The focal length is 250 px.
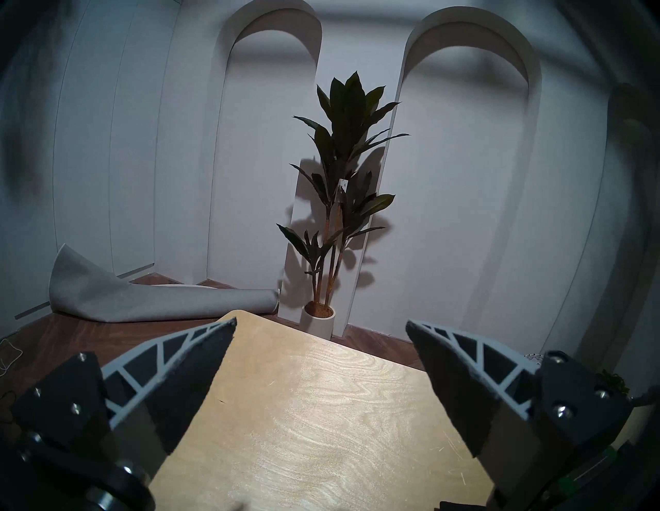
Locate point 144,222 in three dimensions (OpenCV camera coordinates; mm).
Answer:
(-1445, -250, 1868)

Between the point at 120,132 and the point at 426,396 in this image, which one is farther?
the point at 120,132

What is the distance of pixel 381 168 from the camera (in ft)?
4.819

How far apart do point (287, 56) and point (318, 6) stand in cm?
39.3

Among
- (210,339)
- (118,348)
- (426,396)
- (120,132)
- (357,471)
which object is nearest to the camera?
(210,339)

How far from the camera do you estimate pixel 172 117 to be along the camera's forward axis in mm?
1690

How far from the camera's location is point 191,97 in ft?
5.327

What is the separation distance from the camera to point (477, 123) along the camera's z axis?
1.385 metres

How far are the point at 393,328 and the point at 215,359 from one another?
6.201 ft

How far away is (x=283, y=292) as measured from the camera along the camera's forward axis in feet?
5.866

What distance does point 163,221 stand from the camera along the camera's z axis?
193.3 centimetres

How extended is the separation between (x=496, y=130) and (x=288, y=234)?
1.399 meters

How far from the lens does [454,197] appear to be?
59.91 inches

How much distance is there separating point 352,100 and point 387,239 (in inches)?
35.77

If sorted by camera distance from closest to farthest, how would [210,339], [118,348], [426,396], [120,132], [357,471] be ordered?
[210,339]
[357,471]
[426,396]
[118,348]
[120,132]

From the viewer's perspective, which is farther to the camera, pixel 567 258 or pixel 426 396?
pixel 567 258

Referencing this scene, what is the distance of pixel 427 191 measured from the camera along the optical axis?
156.1 centimetres

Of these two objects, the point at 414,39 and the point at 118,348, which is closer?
the point at 118,348

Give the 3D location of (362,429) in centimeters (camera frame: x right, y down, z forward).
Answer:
(4.7, 21.5, 28.5)

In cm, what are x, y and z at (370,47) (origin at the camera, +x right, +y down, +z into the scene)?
(26.2, -117.7, 127.8)

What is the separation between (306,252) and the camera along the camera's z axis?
142.4 centimetres

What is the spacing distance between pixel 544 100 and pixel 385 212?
1.140 m

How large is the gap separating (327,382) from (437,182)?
4.974 feet
